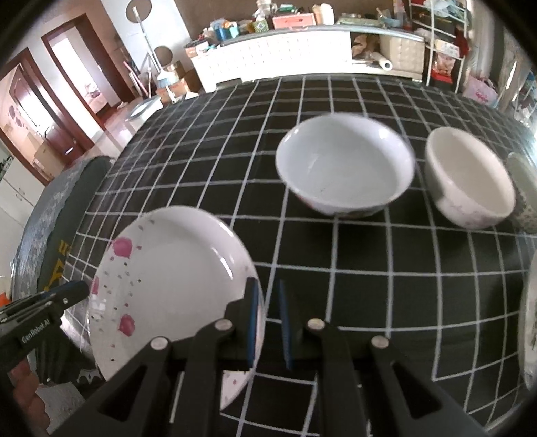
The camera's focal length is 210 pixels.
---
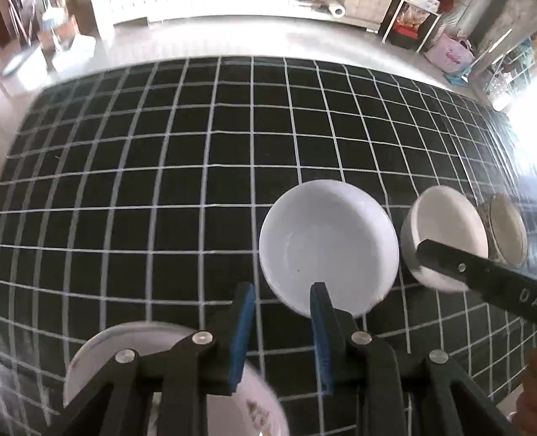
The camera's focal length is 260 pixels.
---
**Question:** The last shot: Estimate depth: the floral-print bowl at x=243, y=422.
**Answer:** 16.8 centimeters

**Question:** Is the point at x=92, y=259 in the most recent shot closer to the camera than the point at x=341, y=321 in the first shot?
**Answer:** nope

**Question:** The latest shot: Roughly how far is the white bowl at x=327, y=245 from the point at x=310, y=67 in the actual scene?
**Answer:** 29.8 centimeters

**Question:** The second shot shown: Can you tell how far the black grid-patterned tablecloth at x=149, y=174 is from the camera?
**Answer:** 26.1 centimeters

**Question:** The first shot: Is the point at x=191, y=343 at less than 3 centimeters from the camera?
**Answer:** nope

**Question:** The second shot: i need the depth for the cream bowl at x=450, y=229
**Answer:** 24.1 centimeters

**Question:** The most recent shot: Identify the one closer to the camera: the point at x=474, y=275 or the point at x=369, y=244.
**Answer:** the point at x=474, y=275

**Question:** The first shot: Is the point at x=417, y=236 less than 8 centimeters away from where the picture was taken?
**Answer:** nope

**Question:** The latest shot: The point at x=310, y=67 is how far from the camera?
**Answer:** 36.1 centimeters

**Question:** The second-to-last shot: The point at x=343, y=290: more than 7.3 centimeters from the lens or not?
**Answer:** yep

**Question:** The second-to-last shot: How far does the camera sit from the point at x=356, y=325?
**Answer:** 13.7 centimeters

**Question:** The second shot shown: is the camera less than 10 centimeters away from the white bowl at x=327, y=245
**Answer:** nope

